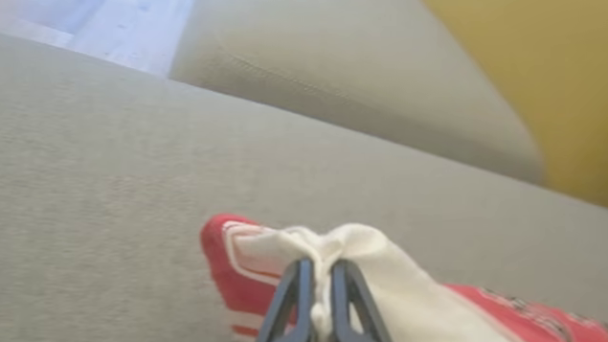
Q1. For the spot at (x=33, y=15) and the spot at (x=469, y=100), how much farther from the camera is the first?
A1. 49.7 cm

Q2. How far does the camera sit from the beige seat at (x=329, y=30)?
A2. 69.4 cm

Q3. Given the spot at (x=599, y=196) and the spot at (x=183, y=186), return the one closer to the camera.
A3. the spot at (x=183, y=186)

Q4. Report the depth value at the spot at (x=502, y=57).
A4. 98.1 cm

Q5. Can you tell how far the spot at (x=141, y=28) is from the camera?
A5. 139.1 cm

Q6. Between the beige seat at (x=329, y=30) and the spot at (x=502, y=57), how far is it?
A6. 47.0 cm

